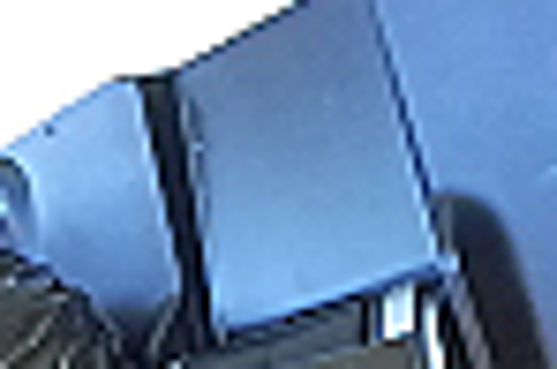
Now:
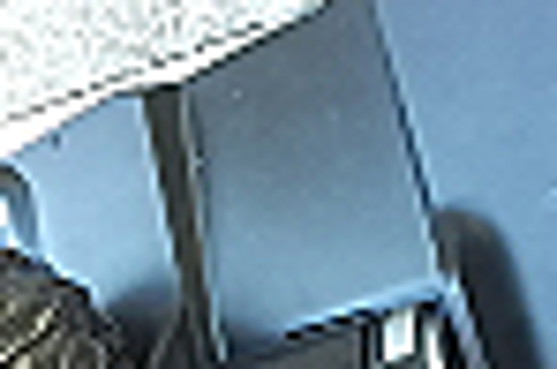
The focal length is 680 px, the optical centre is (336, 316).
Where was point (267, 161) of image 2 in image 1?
[264, 149]
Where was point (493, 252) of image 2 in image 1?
[491, 235]
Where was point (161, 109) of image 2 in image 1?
[159, 96]
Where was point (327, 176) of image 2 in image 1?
[325, 162]
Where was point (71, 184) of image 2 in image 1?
[70, 174]
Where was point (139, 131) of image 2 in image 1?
[136, 120]
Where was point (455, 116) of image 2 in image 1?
[451, 99]
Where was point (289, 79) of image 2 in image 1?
[286, 66]
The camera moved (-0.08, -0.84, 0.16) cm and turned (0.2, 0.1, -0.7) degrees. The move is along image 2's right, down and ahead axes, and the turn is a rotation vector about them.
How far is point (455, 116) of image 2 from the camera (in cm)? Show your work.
Same point in image 1: (451, 99)
Lens distortion: small
Without the rotation = (451, 99) rotated by (-0.2, -0.1, 0.7) degrees = (452, 103)
Shift in y = 103 - 116 = -13 px
Pixels from centre = 103 - 316 = -213 px
Depth = (focal length * move down - pixels from centre * move ahead) / shift = (680 * (-0.84) - (-213) * 0.16) / (-13) = (-571.2 - (-34.08)) / (-13) = -537.12 / (-13) = 41.3 cm
